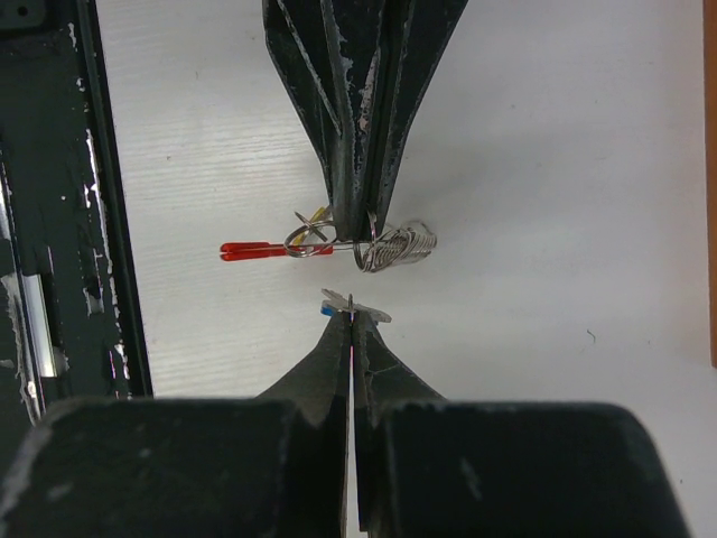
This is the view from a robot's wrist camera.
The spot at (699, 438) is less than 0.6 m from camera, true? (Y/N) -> Y.
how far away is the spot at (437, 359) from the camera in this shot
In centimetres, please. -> About 30.0 cm from the camera.
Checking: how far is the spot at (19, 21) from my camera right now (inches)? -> Approximately 10.7 in.
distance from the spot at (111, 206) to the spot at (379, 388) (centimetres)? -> It comes to 27.5 cm.
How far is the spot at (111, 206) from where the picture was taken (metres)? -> Its depth is about 0.289 m.
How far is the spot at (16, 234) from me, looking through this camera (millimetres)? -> The camera is 286 mm from the spot at (16, 234).
